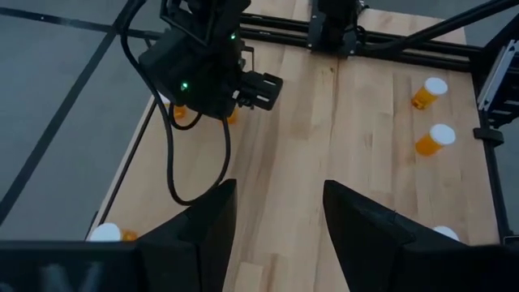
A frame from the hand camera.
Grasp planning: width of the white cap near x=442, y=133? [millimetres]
48 millimetres wide.
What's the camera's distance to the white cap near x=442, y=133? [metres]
Roughly 0.508 metres from the viewpoint.
